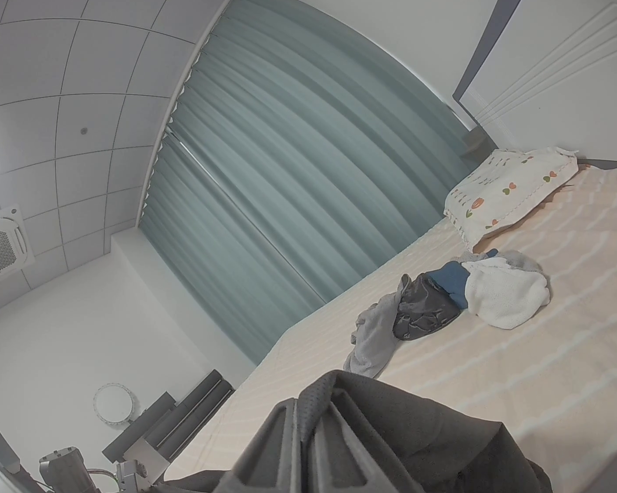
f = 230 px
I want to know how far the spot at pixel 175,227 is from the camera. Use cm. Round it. 260 cm
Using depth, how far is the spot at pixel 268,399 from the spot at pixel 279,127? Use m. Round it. 1.81 m
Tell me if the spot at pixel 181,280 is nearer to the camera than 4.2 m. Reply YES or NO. YES
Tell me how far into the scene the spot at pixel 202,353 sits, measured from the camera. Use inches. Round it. 98 in
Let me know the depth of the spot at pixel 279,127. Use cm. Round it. 171 cm
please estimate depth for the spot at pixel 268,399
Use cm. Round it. 79 cm
